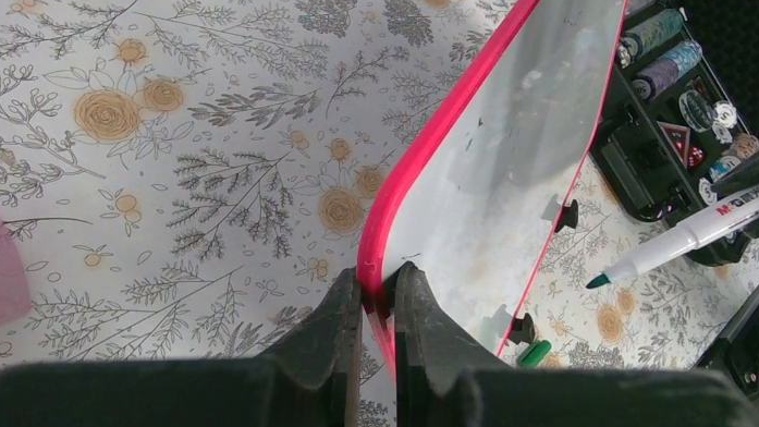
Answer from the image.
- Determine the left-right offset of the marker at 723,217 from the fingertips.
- 10.5 centimeters right
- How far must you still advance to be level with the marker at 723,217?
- around 1.2 centimeters
